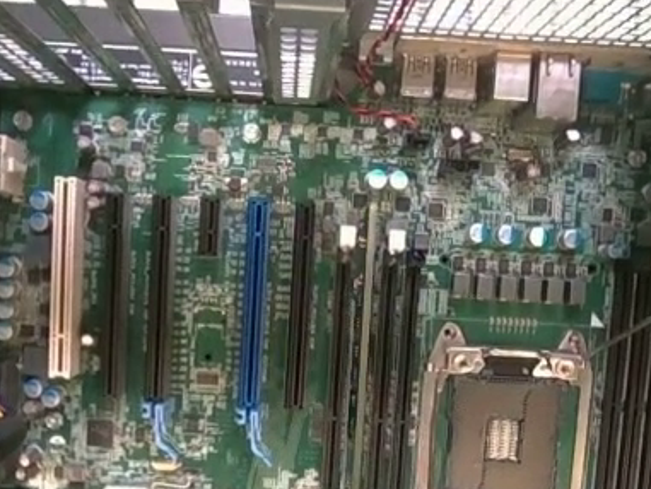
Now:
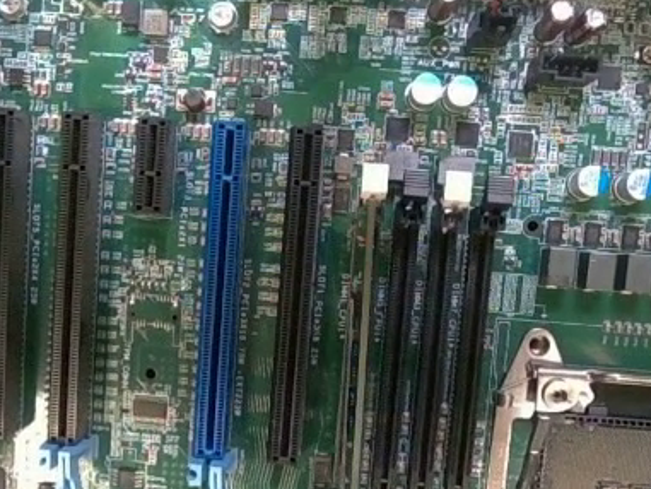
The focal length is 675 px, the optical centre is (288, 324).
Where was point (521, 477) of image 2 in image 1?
[442, 416]
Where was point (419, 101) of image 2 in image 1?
[373, 186]
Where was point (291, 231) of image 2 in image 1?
[297, 266]
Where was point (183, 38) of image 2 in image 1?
[226, 146]
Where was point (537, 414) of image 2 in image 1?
[450, 376]
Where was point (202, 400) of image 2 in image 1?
[244, 372]
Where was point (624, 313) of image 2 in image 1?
[501, 312]
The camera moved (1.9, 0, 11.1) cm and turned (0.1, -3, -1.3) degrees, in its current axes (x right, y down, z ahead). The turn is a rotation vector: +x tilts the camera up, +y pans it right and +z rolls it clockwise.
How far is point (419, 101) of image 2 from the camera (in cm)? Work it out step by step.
In image 1: (373, 186)
Lens distortion: small
With the camera's turn undone = (373, 186) rotated by (-0.1, 3, 1.3) degrees = (412, 188)
Disparity in y = 188 - 101 = 87 px
Pixels from centre = 188 - 324 = -136 px
Depth = (focal length × move down - pixels from centre × move ahead) / disparity = (675 × 0 - (-136) × 11.1) / 87 = (0 - (-1509.6)) / 87 = 1509.6 / 87 = 17.4 cm
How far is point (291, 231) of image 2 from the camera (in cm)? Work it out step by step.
In image 1: (297, 266)
Lens distortion: small
With the camera's turn undone = (297, 266) rotated by (-0.1, 3, 1.3) degrees = (334, 268)
Disparity in x = 334 - 291 = 43 px
Pixels from centre = 334 - 288 = 46 px
Depth = (focal length × move right - pixels from centre × move ahead) / disparity = (675 × 1.9 - 46 × 11.1) / 43 = (1282.5 - 510.6) / 43 = 771.9 / 43 = 18.0 cm
